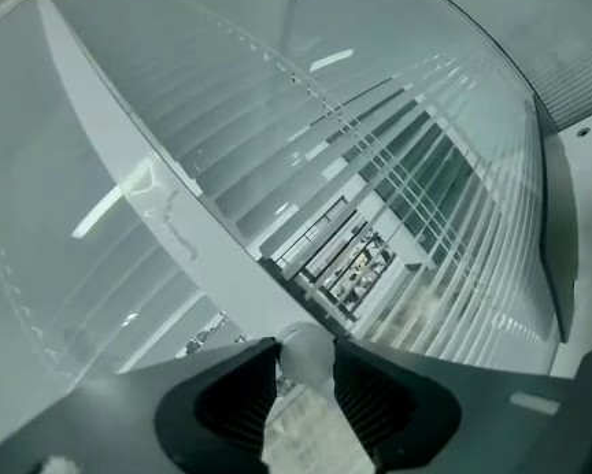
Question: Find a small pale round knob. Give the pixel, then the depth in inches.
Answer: (306, 355), 3.8 inches

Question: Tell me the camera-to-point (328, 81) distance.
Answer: 7.9 inches

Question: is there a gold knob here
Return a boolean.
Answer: false

